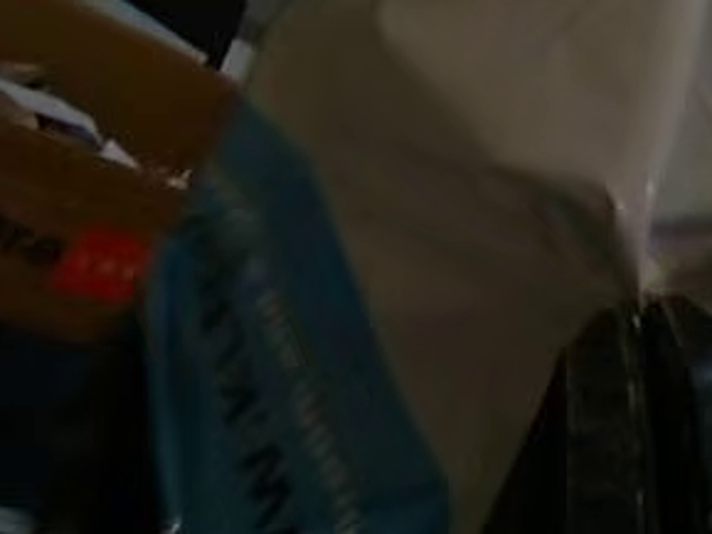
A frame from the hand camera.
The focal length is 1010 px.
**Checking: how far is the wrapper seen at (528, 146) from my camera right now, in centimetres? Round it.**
11 cm

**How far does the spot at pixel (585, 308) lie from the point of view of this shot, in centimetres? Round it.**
11 cm

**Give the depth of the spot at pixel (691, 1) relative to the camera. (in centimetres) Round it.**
11 cm

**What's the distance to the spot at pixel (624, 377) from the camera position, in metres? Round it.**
0.09 m

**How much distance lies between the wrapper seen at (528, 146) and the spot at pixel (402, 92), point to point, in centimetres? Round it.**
2 cm

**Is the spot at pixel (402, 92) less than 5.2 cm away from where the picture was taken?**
nope

